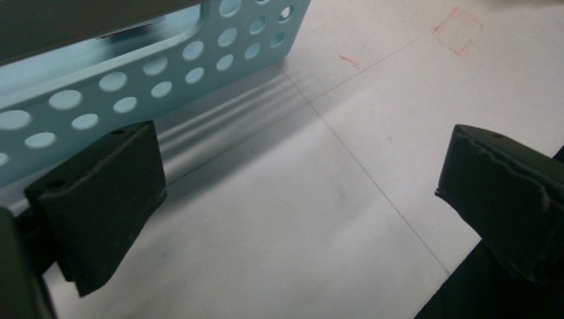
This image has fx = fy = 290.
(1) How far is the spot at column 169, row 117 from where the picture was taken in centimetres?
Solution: 13.6
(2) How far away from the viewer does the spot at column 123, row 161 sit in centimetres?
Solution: 6.8
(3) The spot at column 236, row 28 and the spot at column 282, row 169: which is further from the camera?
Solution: spot at column 282, row 169
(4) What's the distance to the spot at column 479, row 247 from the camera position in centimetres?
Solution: 14.1
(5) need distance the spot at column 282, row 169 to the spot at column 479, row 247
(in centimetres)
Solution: 10.5
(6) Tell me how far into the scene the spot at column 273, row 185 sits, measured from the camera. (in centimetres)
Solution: 13.4
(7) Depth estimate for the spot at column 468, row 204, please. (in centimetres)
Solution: 7.9
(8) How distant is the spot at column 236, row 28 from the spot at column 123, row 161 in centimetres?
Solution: 7.0
